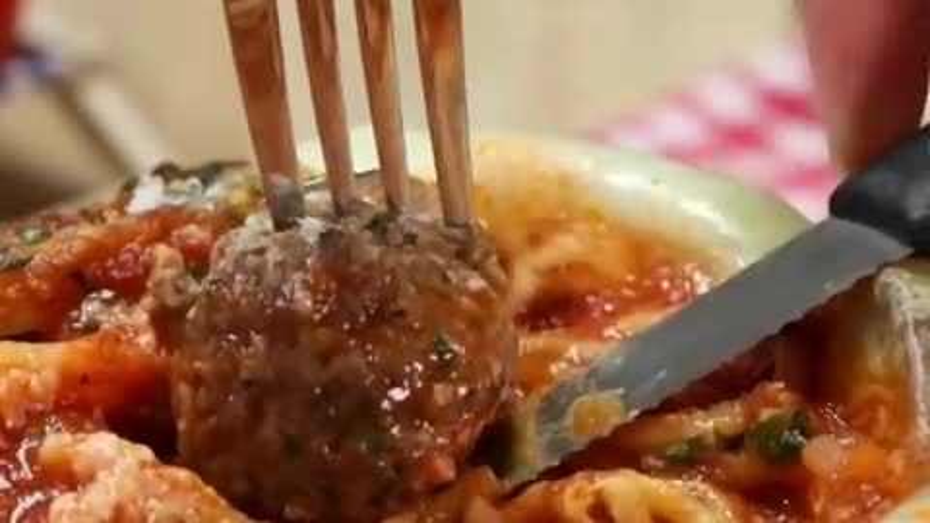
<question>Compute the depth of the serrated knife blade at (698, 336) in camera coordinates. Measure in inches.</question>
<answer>Approx. 15.3 inches</answer>
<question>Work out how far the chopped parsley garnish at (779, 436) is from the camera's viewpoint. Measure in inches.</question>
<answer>Approx. 15.5 inches</answer>
